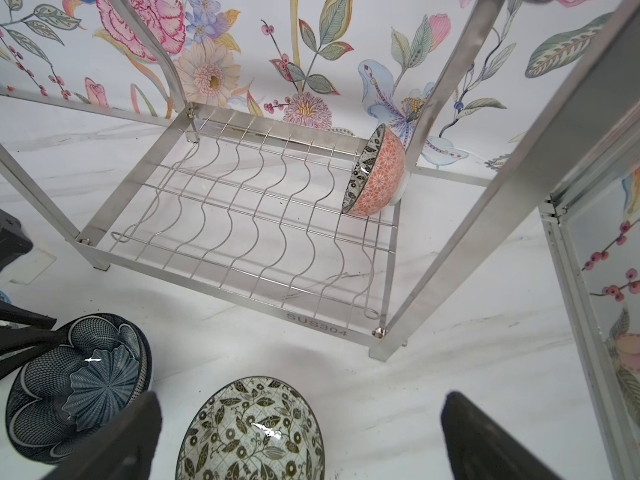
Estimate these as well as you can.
how do i move the hand so it points straight at the black-and-white floral bowl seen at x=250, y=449, left/right and up/down
I need it in meters. Round it.
left by 0.04 m and down by 0.20 m
I need the approach-axis distance from the fingertips to the black-and-white floral bowl. I need it in meters. Round it.
about 0.10 m
